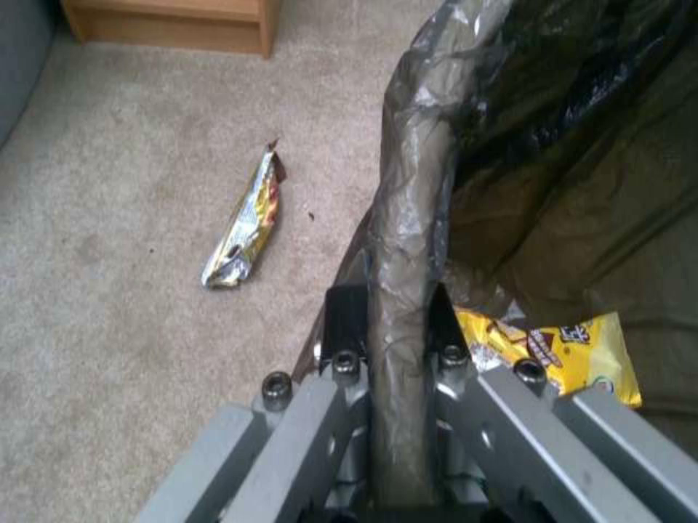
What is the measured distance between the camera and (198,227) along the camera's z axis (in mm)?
505

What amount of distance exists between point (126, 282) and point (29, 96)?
384mm

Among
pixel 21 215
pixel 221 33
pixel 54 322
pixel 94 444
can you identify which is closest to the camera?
pixel 94 444

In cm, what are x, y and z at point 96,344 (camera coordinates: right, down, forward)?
(-28.7, 6.8, 40.5)

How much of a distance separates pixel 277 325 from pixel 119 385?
0.173 m

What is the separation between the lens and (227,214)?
0.522 m

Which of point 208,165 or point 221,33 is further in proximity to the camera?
point 221,33

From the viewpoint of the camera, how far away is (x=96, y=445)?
1.160 feet

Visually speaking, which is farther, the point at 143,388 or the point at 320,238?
the point at 320,238

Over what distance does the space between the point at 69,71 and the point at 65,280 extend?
0.389 m

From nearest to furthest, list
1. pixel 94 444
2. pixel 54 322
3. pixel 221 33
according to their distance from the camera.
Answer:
1. pixel 94 444
2. pixel 54 322
3. pixel 221 33

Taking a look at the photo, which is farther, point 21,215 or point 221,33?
point 221,33

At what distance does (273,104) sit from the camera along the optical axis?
663mm

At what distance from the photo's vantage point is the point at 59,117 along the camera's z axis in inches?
23.48

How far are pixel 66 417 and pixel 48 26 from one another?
0.612 m

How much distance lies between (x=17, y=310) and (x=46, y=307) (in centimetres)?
2.9

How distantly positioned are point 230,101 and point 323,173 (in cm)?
22.5

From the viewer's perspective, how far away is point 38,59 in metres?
0.636

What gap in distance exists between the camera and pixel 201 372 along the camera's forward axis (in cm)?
39.9

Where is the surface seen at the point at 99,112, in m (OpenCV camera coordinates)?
(-0.427, -0.193, 0.612)

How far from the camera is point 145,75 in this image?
678mm

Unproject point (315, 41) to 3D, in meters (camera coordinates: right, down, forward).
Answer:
(-0.076, -0.365, 0.791)

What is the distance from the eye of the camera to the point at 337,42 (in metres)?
0.798
